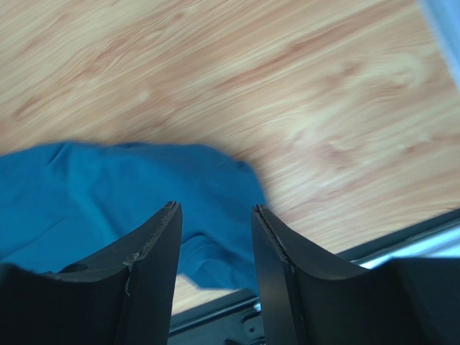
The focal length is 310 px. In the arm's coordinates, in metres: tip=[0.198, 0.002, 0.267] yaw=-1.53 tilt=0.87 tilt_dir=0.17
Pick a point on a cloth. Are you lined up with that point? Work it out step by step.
Cloth: pixel (32, 207)
Spot straight below the gripper: (246, 180)
Gap right in the picture ~ -0.321 m
Gap up in the picture ~ -0.041 m
Picture right, in the arm's axes = (cos(yaw), sin(yaw)) = (cos(-1.53), sin(-1.53)) = (0.041, -0.999)
Picture up, in the arm's axes = (-sin(yaw), cos(yaw)) = (0.999, 0.041)
Move = gap right * picture right + gap up * picture up = -0.321 * (0.041, -0.999) + (-0.041) * (0.999, 0.041) = (-0.054, 0.319) m
Goal = tip + move = (0.198, 0.002) + (-0.054, 0.319) = (0.144, 0.321) m
Distance to move = sqrt((-0.054)**2 + 0.319**2) = 0.324 m
Lined up (within 0.02 m)? 0.324 >= 0.02, so no
